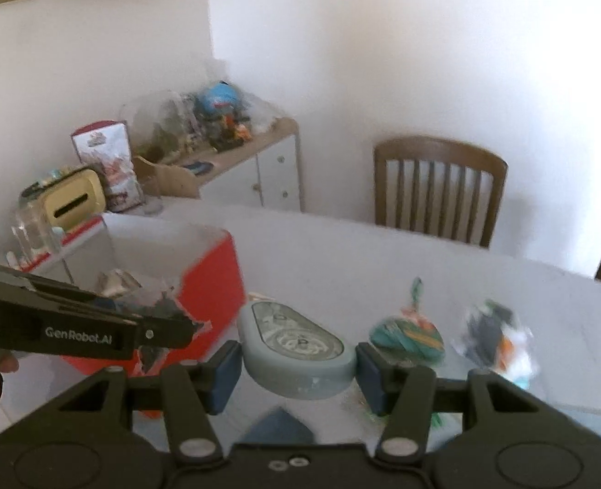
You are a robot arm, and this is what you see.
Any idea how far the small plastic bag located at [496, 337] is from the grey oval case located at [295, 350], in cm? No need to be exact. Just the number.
26

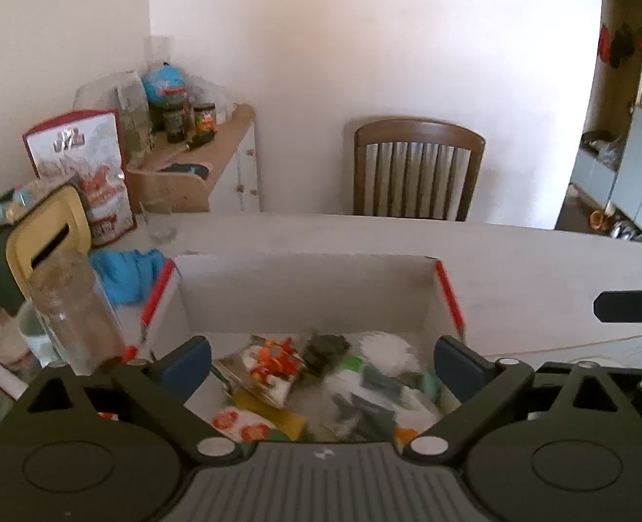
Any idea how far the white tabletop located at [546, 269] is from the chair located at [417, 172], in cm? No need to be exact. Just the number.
73

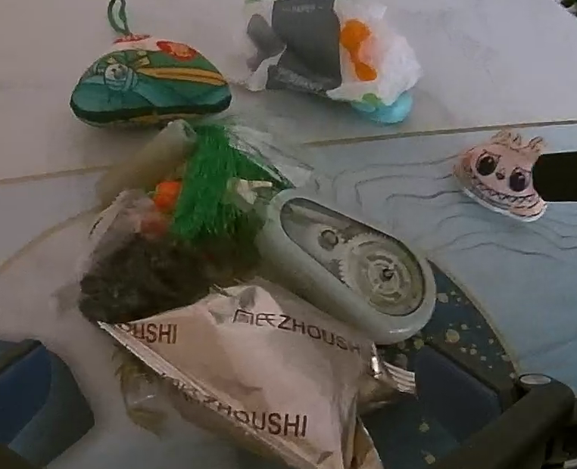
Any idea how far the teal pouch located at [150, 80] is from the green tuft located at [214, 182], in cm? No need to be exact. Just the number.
8

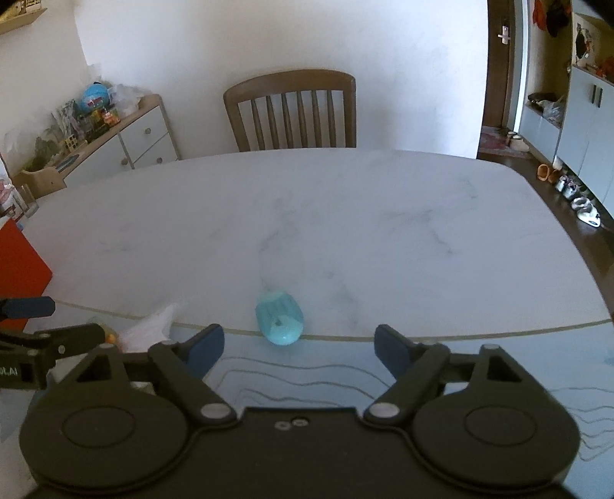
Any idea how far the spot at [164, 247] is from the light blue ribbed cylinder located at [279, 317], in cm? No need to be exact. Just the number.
17

